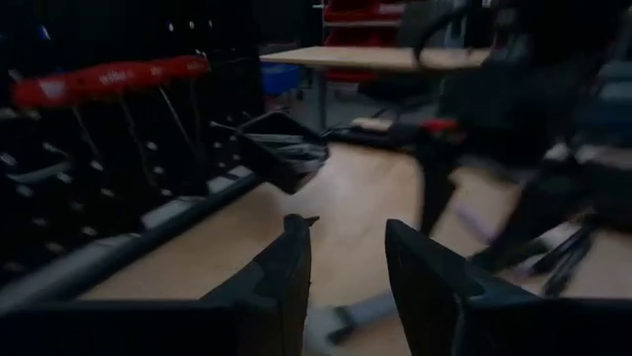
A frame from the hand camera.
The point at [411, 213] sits 0.45 m from the camera.
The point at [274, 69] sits 3.27 m from the camera.
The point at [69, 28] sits 0.30 m from the camera.
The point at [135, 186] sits 0.38 m from the camera.
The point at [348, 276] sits 0.35 m from the camera.
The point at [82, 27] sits 0.31 m from the camera.
